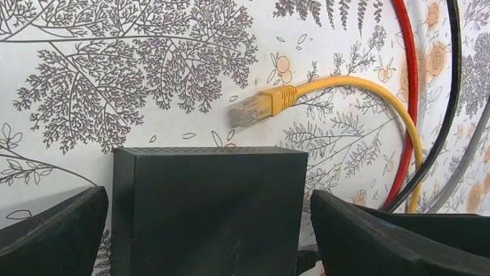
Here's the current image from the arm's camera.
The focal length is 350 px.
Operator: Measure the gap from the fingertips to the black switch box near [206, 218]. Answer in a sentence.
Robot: Distance from the claw tips to the black switch box near [206, 218] is estimated at 12 mm.
